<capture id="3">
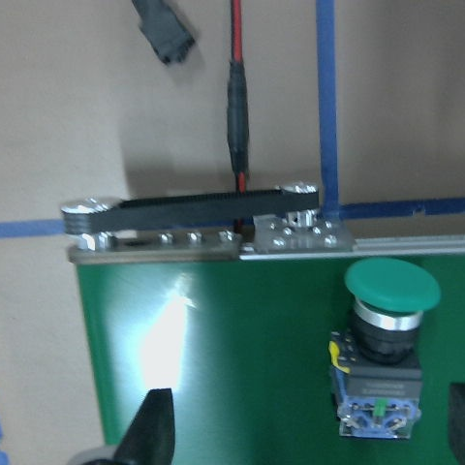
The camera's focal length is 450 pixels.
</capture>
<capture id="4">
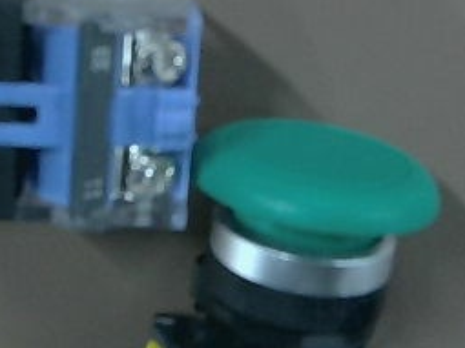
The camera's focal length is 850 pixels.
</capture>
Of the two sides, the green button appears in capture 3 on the right.
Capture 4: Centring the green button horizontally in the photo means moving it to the left.
